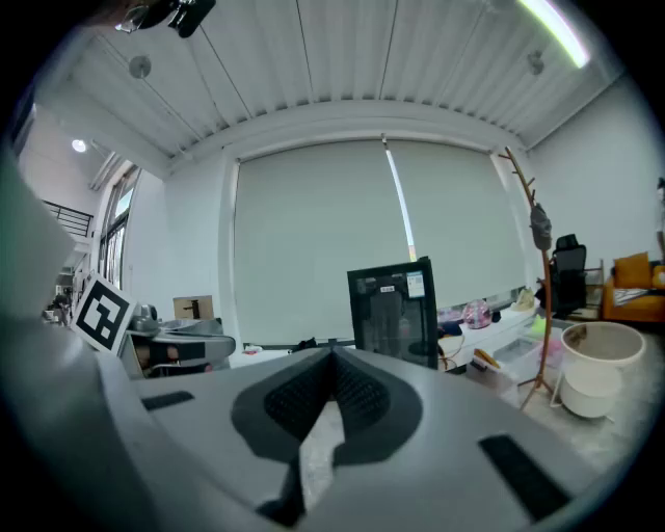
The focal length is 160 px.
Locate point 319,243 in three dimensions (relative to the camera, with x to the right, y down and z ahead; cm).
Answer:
(-13.4, -22.2, 140.1)

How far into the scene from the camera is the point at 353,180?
1.435 metres

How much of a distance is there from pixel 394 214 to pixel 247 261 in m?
1.479

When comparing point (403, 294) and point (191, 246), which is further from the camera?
point (191, 246)

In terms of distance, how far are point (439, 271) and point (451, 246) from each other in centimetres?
30.2

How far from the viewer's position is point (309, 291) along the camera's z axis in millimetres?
1376

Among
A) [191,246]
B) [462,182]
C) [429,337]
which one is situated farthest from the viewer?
[462,182]

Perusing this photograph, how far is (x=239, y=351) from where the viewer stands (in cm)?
129.9

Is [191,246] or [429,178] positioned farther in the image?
[429,178]

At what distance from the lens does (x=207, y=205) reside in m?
1.252

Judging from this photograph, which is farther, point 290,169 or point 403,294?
point 290,169

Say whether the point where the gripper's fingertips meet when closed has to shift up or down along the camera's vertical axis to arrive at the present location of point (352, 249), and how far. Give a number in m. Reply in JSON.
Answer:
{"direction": "up", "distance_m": 0.217}

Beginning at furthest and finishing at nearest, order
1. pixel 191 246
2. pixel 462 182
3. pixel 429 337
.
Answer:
pixel 462 182
pixel 191 246
pixel 429 337

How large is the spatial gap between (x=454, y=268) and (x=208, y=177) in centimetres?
273.7

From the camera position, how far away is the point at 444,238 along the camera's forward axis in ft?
4.467

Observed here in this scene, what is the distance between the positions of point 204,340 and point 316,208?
1444 mm

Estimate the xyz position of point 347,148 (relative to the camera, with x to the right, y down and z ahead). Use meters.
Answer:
(0.144, -1.313, 1.467)

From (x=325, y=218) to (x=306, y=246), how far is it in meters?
0.319

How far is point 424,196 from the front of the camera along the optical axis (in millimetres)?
1397

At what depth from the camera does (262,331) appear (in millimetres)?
1365

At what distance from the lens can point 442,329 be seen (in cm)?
123.4

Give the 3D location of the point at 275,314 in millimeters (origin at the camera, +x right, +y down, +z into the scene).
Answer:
(-540, 426, 1371)

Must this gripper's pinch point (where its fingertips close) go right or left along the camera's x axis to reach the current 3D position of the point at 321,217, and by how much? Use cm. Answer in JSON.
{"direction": "left", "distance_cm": 11.2}

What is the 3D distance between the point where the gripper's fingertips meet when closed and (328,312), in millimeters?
1299

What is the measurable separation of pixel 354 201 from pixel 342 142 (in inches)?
30.15

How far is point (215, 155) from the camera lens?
1.306 meters

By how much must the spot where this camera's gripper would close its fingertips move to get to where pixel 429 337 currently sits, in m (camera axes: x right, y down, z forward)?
(0.417, 0.244, 0.479)
